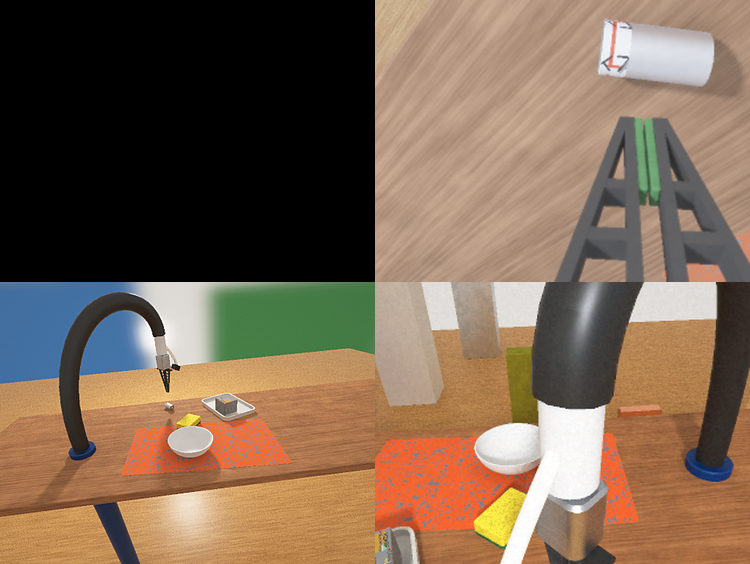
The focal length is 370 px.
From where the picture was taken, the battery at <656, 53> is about 154 millimetres away.
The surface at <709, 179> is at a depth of 236 millimetres.
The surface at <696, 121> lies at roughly 206 millimetres from the camera.
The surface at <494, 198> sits 271 millimetres from the camera.
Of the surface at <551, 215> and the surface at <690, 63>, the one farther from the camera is the surface at <551, 215>.
